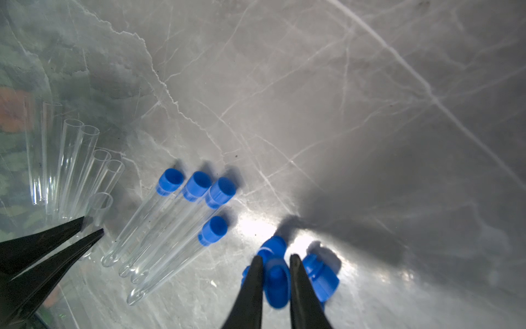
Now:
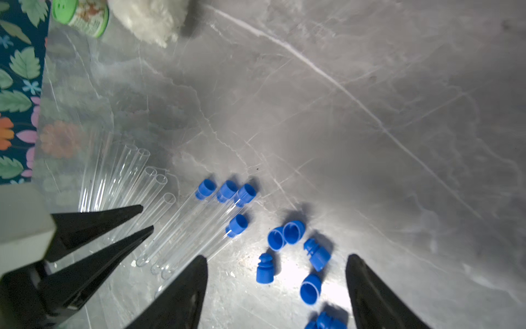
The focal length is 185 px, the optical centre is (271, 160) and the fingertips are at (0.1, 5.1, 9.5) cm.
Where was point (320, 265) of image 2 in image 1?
[325, 296]
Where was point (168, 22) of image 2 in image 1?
out of view
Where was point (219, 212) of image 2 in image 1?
[190, 211]
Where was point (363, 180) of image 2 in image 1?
[392, 178]
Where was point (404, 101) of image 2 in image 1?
[477, 47]
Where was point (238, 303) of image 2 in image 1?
[221, 315]
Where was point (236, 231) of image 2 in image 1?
[210, 239]
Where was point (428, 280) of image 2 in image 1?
[478, 321]
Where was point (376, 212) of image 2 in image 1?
[409, 225]
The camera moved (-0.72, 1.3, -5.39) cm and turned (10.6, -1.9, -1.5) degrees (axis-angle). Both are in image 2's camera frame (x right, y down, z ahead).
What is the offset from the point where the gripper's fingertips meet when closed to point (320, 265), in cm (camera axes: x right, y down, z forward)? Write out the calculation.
Same point in image 1: (325, 296)
Lens distortion: small
Corrected for the turn = (325, 296) rotated by (-10.6, 1.9, 1.5) degrees = (337, 362)
Shift in y = 362 - 265 = 97 px
Pixels from centre = 362 - 160 = 202 px
Depth = (focal length · move down - pixels from centre · move ahead) / shift = (185 · 1.3 - 202 · (-5.39)) / 97 = (240.5 - (-1088.78)) / 97 = 1329.28 / 97 = 13.7 cm
Right of the camera ≈ 3.6 cm
Down from the camera ≈ 7.3 cm
From the fingertips = (right, down, depth) - fingertips = (3.6, 7.3, 13.7) - (0.1, 5.1, 9.5) = (3.5, 2.2, 4.2) cm
Is that point where the fingertips would close? no
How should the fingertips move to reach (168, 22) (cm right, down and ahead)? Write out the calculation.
Same point in image 1: out of view, so can't triangulate
Depth by eye ≈ 19.3 cm
Right of the camera ≈ -10.8 cm
Down from the camera ≈ -13.5 cm
From the fingertips = (right, down, depth) - fingertips = (-10.8, -13.5, 19.3) - (0.1, 5.1, 9.5) = (-10.9, -18.6, 9.8) cm
Is that point where the fingertips would close? no
